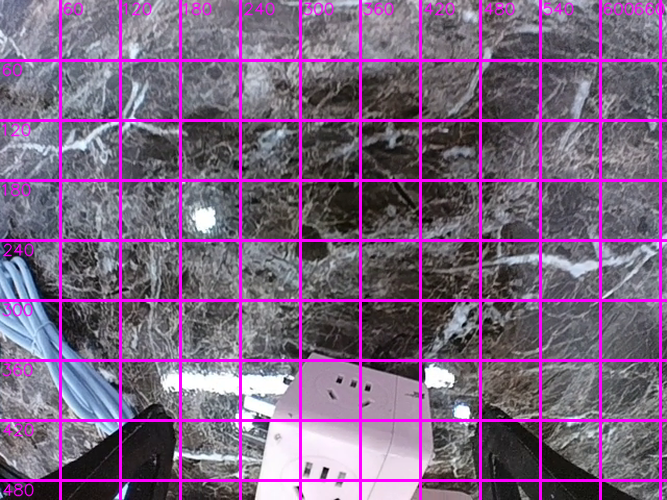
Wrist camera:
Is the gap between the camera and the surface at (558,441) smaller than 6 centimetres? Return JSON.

{"answer": false}

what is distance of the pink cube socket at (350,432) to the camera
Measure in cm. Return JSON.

{"answer_cm": 11.1}

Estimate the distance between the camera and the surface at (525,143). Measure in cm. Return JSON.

{"answer_cm": 14.2}

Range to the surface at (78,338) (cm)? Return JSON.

{"answer_cm": 21.3}

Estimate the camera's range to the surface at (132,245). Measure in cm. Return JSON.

{"answer_cm": 19.2}

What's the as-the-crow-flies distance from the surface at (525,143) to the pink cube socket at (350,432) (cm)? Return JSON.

{"answer_cm": 14.3}

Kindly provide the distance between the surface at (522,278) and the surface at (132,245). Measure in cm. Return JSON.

{"answer_cm": 21.1}

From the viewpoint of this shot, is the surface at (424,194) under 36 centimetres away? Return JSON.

{"answer": true}

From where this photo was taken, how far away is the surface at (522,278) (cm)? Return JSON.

{"answer_cm": 14.8}

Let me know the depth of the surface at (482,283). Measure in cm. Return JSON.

{"answer_cm": 15.3}

